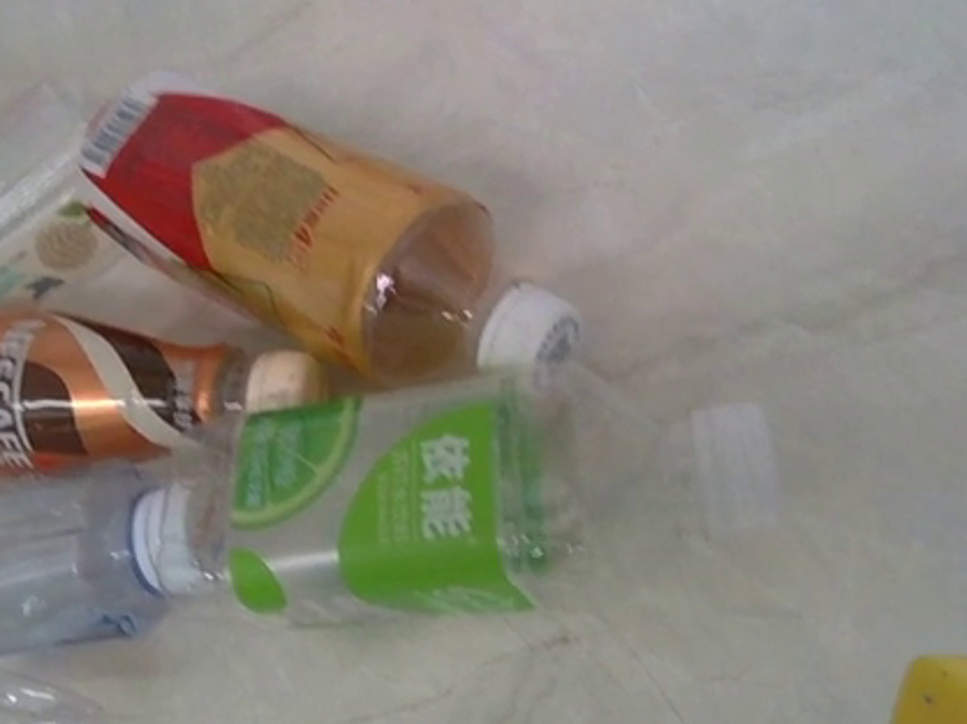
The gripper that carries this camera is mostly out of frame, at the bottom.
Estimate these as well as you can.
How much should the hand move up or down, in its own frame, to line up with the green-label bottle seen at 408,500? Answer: down: 5.5 cm
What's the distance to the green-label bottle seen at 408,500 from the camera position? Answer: 22.2 cm
